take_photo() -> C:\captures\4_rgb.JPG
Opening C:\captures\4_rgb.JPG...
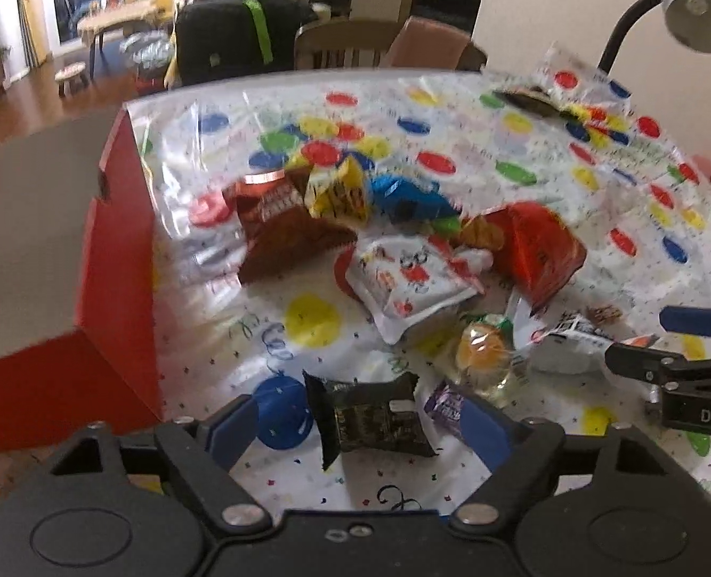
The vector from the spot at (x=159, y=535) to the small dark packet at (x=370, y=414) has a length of 15.9 centimetres.
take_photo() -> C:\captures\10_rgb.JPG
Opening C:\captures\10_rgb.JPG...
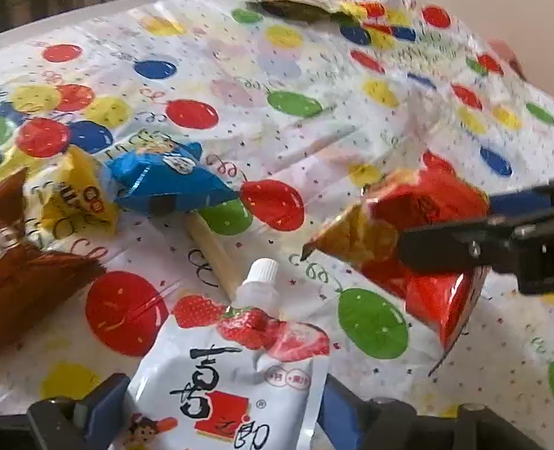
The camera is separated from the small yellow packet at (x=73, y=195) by 22.2 centimetres.
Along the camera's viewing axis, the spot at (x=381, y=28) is 56.0 centimetres out.
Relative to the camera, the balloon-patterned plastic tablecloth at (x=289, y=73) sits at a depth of 41.9 centimetres.
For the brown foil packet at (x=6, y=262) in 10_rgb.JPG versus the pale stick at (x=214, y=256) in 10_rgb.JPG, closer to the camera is the brown foil packet.
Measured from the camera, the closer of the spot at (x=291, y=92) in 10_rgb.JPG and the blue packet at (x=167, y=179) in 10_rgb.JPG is the blue packet at (x=167, y=179) in 10_rgb.JPG.
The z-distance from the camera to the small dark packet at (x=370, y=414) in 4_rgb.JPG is 20.1 centimetres.
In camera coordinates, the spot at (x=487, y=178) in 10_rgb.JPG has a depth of 39.6 centimetres.
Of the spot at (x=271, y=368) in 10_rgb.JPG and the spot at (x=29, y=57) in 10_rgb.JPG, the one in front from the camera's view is the spot at (x=271, y=368) in 10_rgb.JPG.
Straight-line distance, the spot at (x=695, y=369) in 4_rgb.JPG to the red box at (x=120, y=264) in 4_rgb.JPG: 30.0 centimetres.
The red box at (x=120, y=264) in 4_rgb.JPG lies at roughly 19.9 centimetres from the camera.
